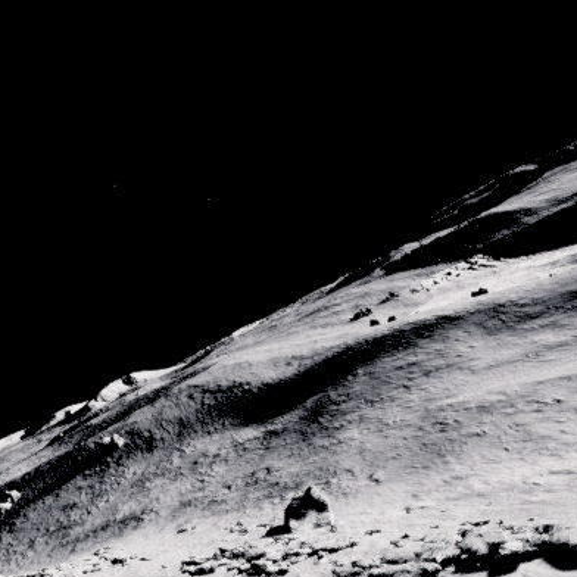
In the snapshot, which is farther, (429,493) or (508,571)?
(429,493)

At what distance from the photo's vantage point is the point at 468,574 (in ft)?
47.7

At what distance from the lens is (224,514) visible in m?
44.1

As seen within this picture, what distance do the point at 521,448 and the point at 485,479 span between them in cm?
379

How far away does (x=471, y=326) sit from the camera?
71908mm

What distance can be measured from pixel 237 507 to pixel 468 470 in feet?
80.2

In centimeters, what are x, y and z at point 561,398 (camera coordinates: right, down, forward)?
(1993, 824, 3462)

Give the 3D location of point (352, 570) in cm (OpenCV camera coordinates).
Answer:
(229, 1024, 1662)

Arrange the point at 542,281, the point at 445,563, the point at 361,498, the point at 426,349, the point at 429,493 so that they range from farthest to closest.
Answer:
the point at 542,281 → the point at 426,349 → the point at 361,498 → the point at 429,493 → the point at 445,563

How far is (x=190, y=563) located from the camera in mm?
23971

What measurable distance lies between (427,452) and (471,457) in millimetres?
4420

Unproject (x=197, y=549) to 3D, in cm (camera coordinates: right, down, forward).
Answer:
(-601, 1748, 3041)

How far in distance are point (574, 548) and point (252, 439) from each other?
65.3 meters

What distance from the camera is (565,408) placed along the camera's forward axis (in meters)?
32.4

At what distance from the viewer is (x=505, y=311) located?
235 ft

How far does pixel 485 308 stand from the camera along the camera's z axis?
7685cm

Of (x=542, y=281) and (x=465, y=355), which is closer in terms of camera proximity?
(x=465, y=355)

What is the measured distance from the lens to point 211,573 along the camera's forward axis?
70.4 ft

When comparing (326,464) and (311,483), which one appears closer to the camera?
(311,483)

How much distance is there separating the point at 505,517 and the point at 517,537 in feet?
15.8

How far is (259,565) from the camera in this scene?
19650 mm

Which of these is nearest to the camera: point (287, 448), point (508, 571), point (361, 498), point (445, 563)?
point (508, 571)

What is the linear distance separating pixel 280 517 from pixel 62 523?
57.4 metres
